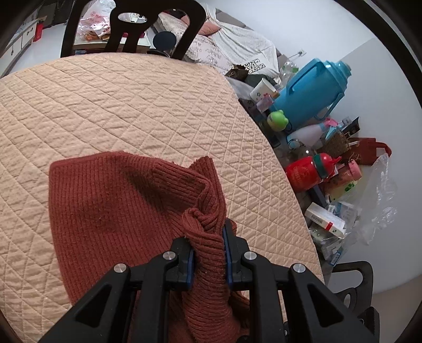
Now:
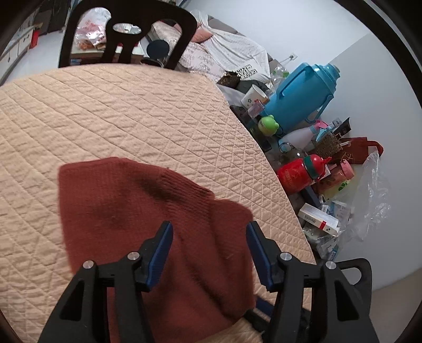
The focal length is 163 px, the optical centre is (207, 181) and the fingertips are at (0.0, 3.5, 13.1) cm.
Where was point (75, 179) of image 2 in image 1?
[64, 176]
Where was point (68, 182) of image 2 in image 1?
[57, 181]
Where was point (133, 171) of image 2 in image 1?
[125, 166]
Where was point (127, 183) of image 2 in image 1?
[118, 180]
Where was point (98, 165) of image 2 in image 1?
[88, 161]
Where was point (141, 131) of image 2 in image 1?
[145, 122]
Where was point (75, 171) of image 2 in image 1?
[64, 168]
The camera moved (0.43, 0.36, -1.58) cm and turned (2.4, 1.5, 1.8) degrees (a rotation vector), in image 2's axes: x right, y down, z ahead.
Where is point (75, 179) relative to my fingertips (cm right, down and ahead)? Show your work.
Same point in image 1: (64, 176)
Lens distortion: too large to triangulate
Depth by eye ≈ 11.7 cm
Right of the camera ≈ -12.7 cm
Down from the camera ≈ -0.3 cm
From the fingertips = (right, down, depth) - fingertips = (-12.7, -0.3, 11.7) - (0.0, 3.5, 13.1) = (-12.7, -3.8, -1.4) cm
If I closed now, would that point be between the fingertips? no
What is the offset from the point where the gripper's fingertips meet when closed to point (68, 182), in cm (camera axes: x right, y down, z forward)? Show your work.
Same point in image 1: (57, 181)
Lens distortion: too large to triangulate
Depth by eye ≈ 11.1 cm
Right of the camera ≈ -13.2 cm
Down from the camera ≈ 0.1 cm
From the fingertips = (right, down, depth) - fingertips = (-13.2, 0.1, 11.1) - (0.0, 3.5, 13.1) = (-13.2, -3.4, -2.0) cm
If I closed now, would that point be between the fingertips? no
